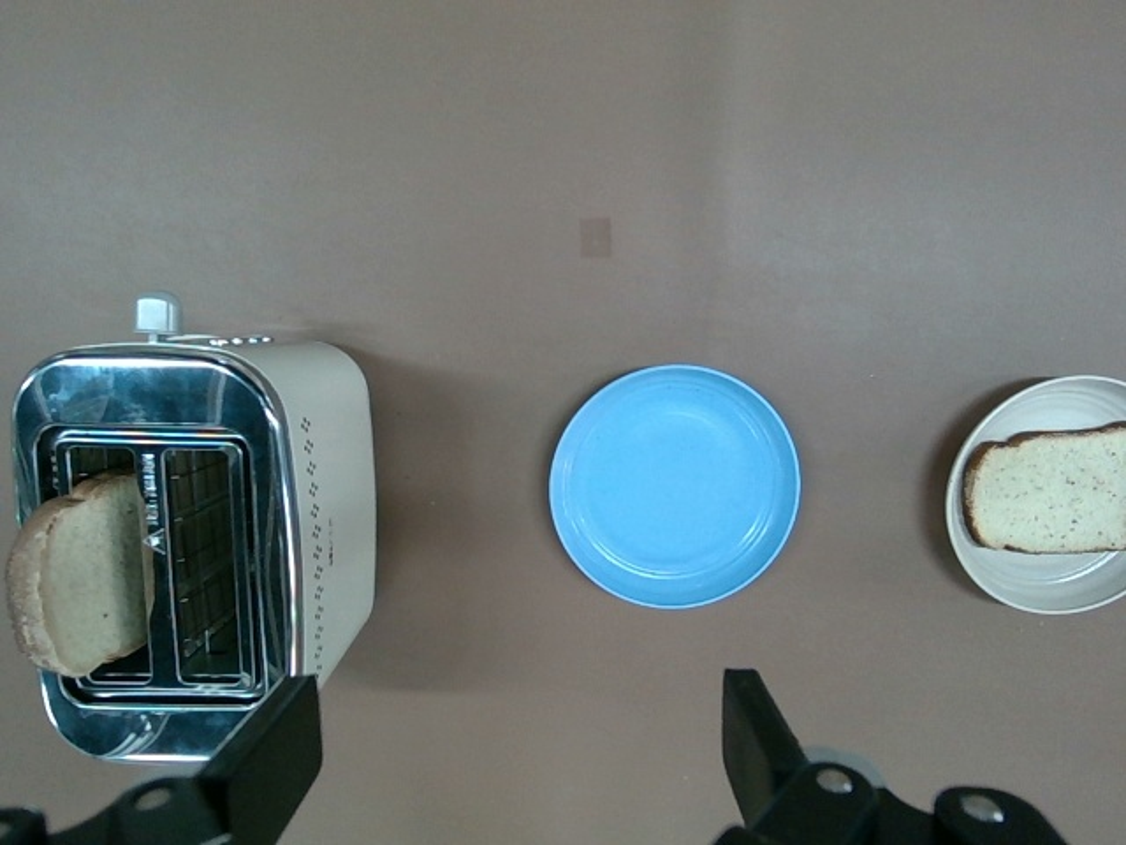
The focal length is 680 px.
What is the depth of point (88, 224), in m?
0.524
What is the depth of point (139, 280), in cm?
53.1
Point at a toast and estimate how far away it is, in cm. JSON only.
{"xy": [80, 573], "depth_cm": 35.9}
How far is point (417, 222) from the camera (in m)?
0.527
